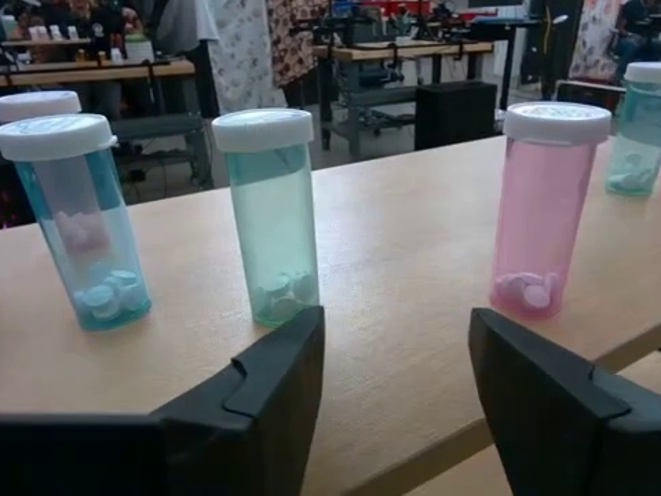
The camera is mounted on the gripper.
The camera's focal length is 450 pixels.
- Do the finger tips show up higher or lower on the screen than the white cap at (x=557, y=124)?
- Lower
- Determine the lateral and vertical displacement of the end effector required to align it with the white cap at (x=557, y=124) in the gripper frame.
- 4.1 cm to the right and 4.7 cm up
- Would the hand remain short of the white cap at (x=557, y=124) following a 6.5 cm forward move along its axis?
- No
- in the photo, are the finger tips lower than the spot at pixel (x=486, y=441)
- No
